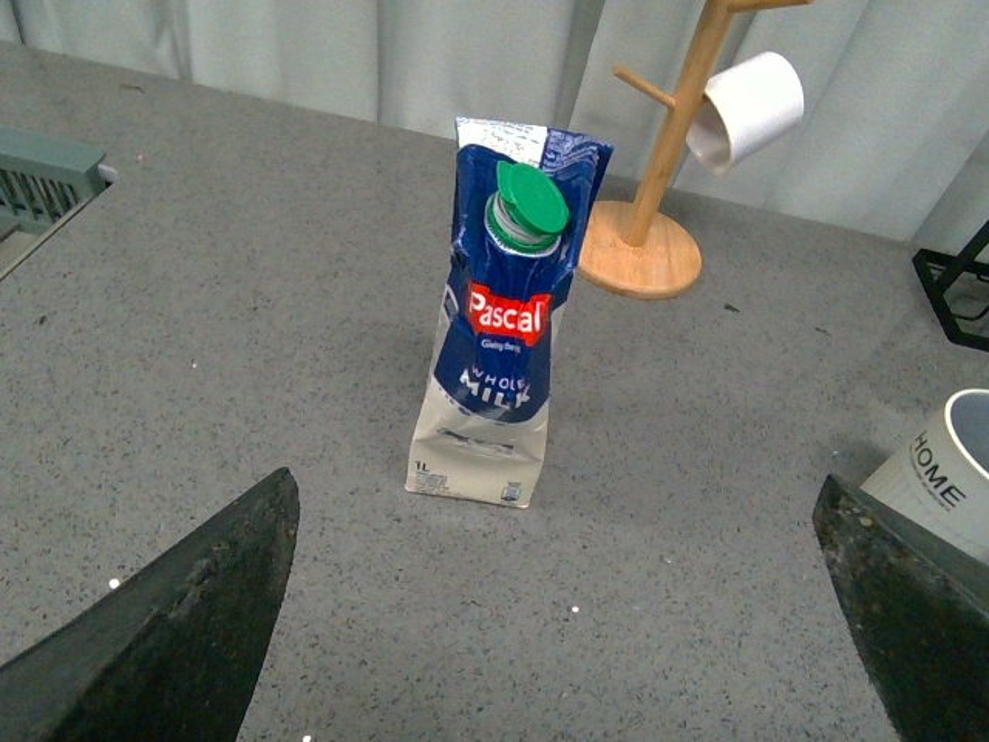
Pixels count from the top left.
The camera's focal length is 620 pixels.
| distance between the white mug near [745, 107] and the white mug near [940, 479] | 11.1 inches |
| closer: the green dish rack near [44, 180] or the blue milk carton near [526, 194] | The blue milk carton |
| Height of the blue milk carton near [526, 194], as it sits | 7.9 inches |
